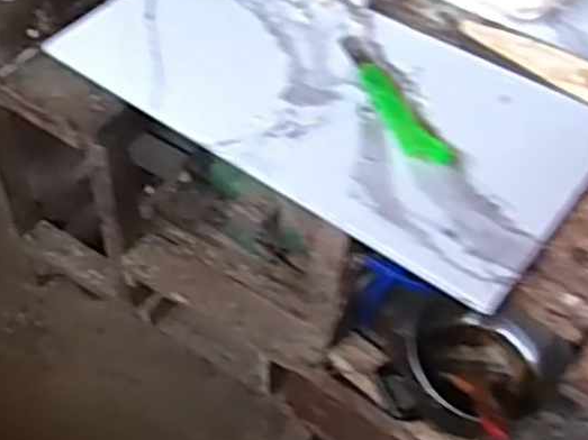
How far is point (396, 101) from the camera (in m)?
0.748
